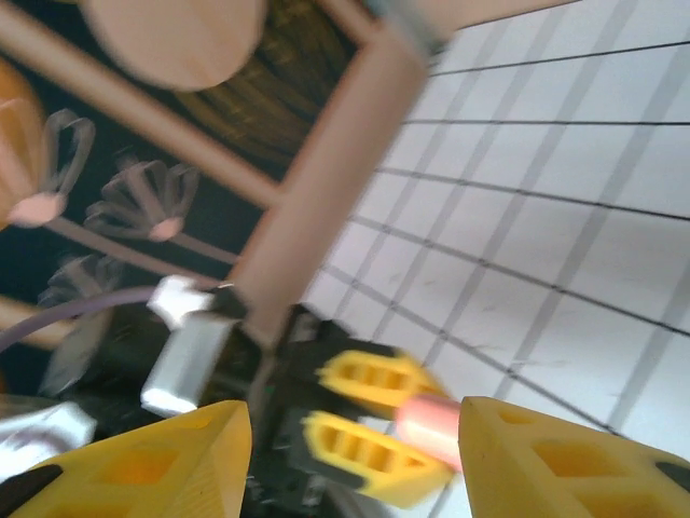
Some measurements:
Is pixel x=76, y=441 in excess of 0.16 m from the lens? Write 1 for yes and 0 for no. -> 1
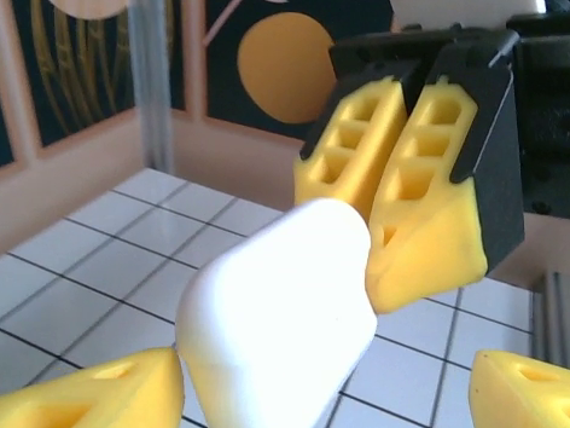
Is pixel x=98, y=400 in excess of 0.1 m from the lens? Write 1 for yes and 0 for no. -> 0
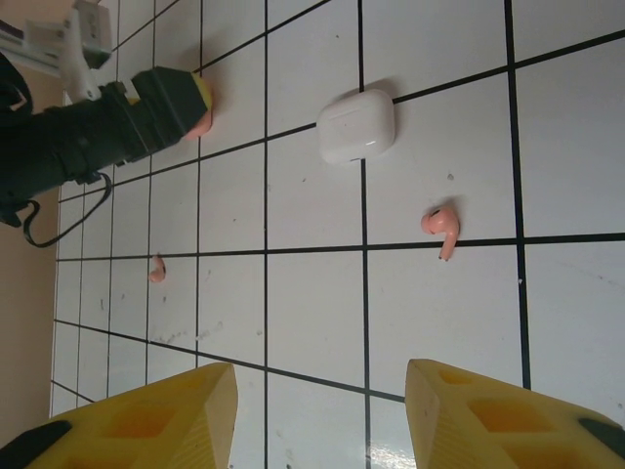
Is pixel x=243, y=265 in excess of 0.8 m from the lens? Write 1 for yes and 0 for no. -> 0
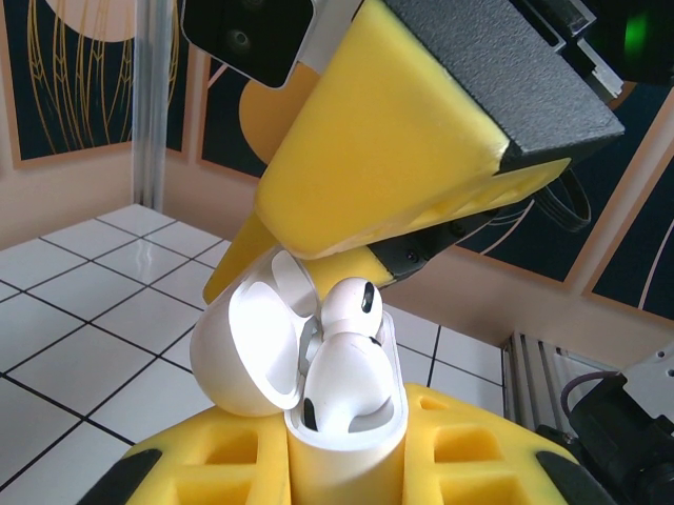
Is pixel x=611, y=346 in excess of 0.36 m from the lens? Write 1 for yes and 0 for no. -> 1
